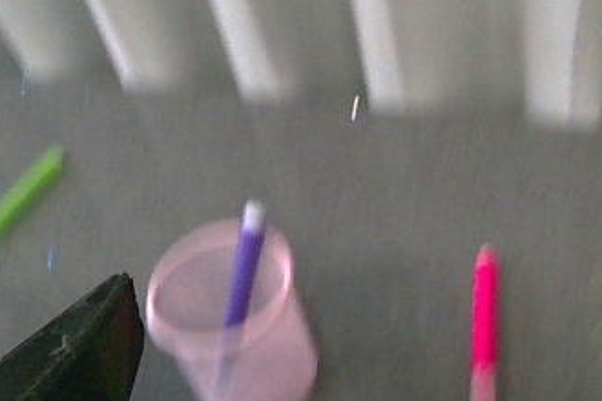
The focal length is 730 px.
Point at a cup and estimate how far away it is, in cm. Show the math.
Location: (249, 372)
Endpoints: (161, 347), (301, 311)
Size in pixels = √((301 - 161)² + (347 - 311)²) = 145 px
Real size ≈ 8.4 cm
Distance from the camera = focal length × real size / size in pixels = 730 × 8.4 / 145 = 42.3 cm
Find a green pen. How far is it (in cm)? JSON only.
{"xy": [42, 174], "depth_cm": 69.7}
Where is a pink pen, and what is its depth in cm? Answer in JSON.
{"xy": [484, 341], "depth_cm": 47.6}
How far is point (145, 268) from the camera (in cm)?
59.1
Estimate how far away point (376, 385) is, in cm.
47.6
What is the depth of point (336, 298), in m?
0.539
